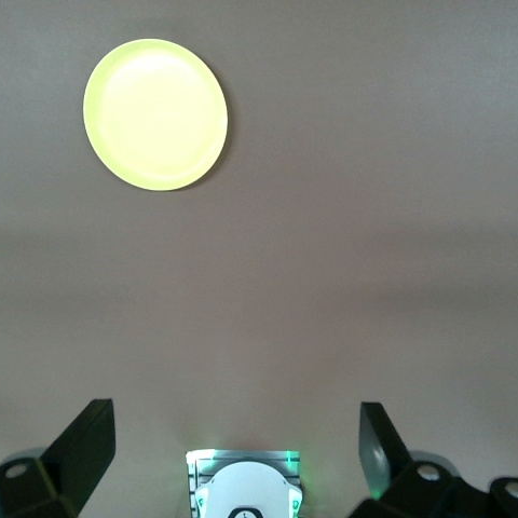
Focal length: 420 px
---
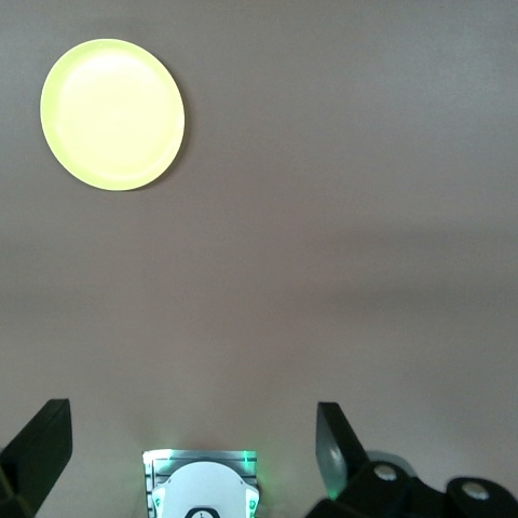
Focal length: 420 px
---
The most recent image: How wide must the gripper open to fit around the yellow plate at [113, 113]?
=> Around 7.4 in, I'd say.
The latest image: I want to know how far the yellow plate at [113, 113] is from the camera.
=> Maybe 21.5 in.
